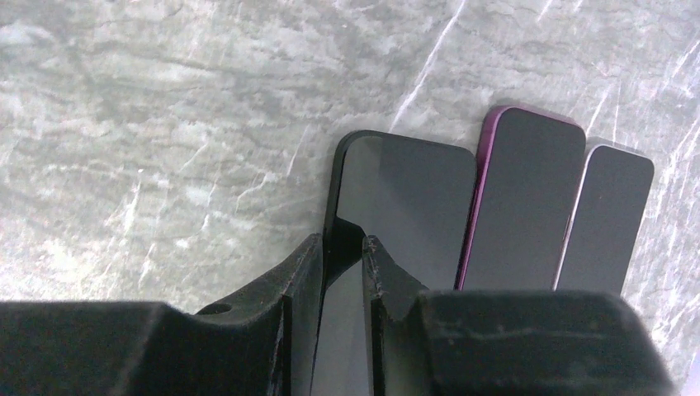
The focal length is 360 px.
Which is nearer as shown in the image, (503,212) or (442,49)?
(442,49)

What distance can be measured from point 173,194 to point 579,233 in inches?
8.48

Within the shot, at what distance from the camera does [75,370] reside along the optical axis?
1.17 inches

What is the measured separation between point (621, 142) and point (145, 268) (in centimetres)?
26.6

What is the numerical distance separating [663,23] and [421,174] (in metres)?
0.190

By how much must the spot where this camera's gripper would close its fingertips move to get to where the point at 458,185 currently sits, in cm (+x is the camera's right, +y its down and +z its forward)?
(5.5, -2.4, 2.3)

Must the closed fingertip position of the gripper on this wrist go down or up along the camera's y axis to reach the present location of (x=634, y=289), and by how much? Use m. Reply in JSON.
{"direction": "down", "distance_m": 0.051}

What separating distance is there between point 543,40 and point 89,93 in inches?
7.78

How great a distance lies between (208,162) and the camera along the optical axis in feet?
0.427

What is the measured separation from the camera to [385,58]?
149mm

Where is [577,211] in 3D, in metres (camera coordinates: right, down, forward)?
(0.128, 0.009, 0.206)

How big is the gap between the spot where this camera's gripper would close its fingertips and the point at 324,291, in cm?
2.5

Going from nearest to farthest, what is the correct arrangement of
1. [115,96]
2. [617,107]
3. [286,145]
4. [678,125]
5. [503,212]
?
1. [115,96]
2. [286,145]
3. [503,212]
4. [617,107]
5. [678,125]

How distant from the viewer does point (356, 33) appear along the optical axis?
142mm

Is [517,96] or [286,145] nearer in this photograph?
[286,145]

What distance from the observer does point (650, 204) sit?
0.815 feet

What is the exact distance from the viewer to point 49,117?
0.109 meters

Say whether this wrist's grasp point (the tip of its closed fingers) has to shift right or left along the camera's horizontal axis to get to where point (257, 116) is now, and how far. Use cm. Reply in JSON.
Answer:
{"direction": "left", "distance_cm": 3.1}

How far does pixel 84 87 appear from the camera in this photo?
111mm

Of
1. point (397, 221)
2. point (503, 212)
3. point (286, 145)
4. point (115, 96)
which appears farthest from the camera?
point (503, 212)

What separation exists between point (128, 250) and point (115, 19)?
3.00 inches

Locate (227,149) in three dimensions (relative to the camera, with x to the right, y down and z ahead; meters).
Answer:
(-0.048, -0.017, 0.132)

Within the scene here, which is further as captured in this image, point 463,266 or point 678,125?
point 678,125

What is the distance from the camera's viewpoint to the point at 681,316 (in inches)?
11.83

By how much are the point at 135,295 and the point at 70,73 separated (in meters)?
0.077

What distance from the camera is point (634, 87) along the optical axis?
21.6cm

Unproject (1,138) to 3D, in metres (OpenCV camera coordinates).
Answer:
(-0.106, -0.017, 0.106)
